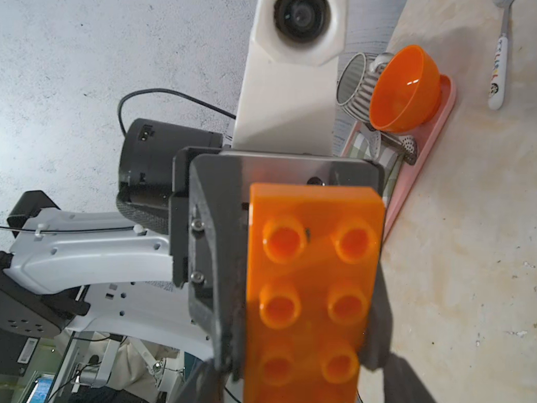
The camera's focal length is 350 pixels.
In the end effector frame, the vertical misalignment between the approach axis and the orange brick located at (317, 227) is 0.042 m up.
